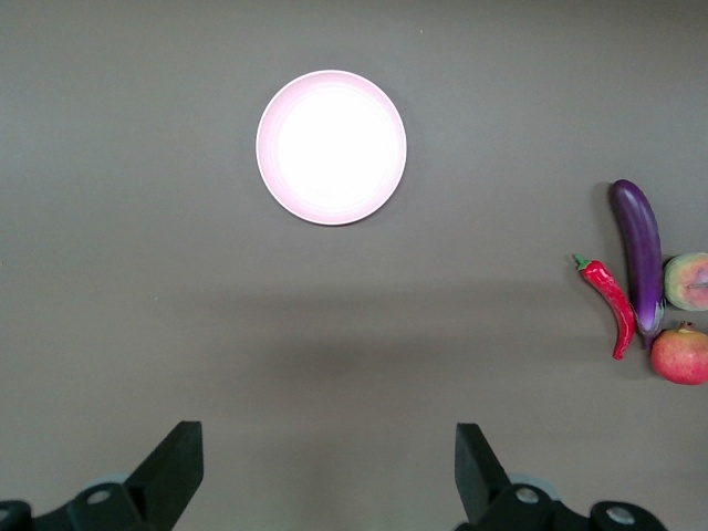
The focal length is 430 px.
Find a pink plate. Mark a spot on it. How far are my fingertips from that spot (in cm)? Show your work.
Where the fingertips would meet: at (330, 432), depth ≈ 16.4 cm
Pink plate: at (330, 141), depth ≈ 57.5 cm
Forward = object depth - fingertip depth = 57.5 - 16.4 = 41.1 cm
Right of the fingertips ≈ -2.6 cm
Down from the fingertips ≈ -23.6 cm
Straight-line distance = sqrt(forward^2 + right^2 + down^2) = sqrt(41.1^2 + (-2.6)^2 + (-23.6)^2) = 47.5 cm
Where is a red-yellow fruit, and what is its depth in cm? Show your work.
Position in the image: (679, 349)
Edge pixels: (679, 326), (679, 383)
Size in the image = 383 - 326 = 57 px
Real size ≈ 7.9 cm
Depth = focal length * real size / size in the image = 430 * 7.9 / 57 = 59.6 cm
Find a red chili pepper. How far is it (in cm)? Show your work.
Position in the image: (593, 270)
Edge pixels: (593, 260), (628, 345)
Size in the image = sqrt((628 - 593)^2 + (345 - 260)^2) = 92 px
Real size ≈ 13.5 cm
Depth = focal length * real size / size in the image = 430 * 13.5 / 92 = 63.1 cm
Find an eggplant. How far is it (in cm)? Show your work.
Position in the image: (635, 216)
Edge pixels: (627, 180), (658, 334)
Size in the image = sqrt((658 - 627)^2 + (334 - 180)^2) = 157 px
Real size ≈ 22.3 cm
Depth = focal length * real size / size in the image = 430 * 22.3 / 157 = 61.1 cm
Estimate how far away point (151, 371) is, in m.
0.634
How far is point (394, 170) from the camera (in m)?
0.572
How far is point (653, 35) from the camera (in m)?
0.562
